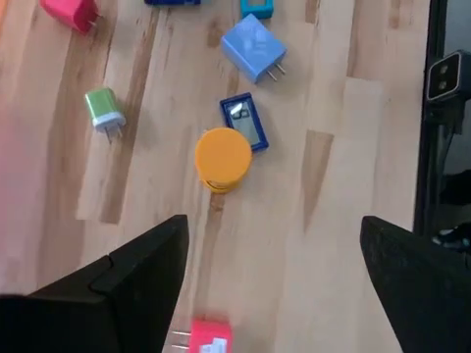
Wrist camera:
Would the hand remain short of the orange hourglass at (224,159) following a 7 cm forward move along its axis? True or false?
True.
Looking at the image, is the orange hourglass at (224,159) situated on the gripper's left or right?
left
